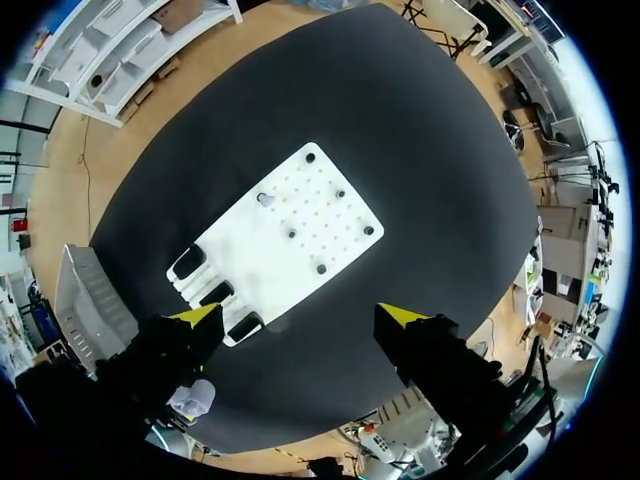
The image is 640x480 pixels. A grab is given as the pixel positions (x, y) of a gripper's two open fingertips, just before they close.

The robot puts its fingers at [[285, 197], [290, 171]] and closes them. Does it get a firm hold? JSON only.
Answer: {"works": false, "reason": "finger_hits_object"}

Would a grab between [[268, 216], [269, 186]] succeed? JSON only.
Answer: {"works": true}

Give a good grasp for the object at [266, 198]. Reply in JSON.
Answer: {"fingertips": [[266, 215], [270, 188]]}

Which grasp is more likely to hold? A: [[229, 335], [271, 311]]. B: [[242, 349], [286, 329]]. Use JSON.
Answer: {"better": "A", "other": "misses"}

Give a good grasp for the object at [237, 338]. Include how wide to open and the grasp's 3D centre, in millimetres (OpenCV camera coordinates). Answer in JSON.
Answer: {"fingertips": [[237, 312], [257, 332]], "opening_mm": 42, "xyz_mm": [-85, 130, 278]}

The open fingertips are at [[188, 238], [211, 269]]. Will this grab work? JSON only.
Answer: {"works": true}

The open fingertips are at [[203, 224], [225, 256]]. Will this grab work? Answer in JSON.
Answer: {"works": false, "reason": "misses"}

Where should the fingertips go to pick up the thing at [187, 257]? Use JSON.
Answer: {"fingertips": [[183, 245], [204, 274]]}

